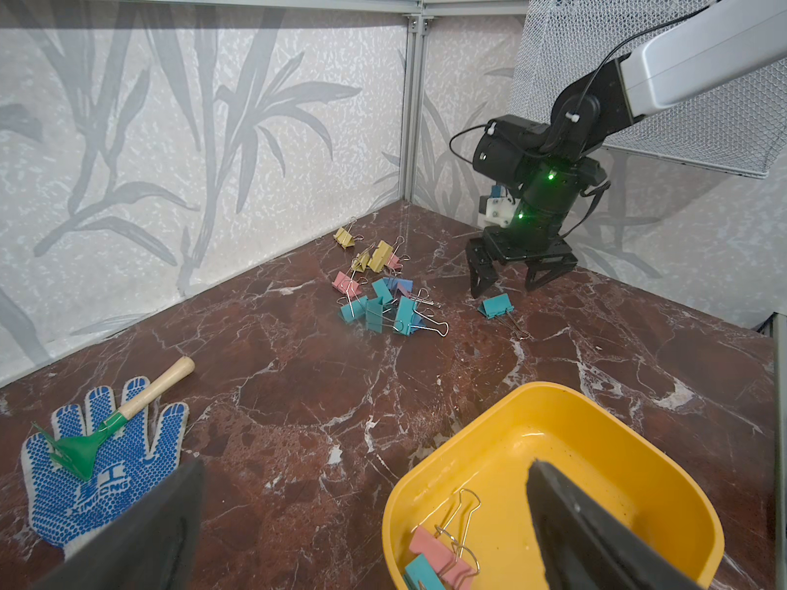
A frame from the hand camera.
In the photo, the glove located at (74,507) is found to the left of the gripper.
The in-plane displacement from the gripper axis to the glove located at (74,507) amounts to 0.27 meters left and 0.22 meters down.
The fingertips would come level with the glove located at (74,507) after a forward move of 0.13 meters.
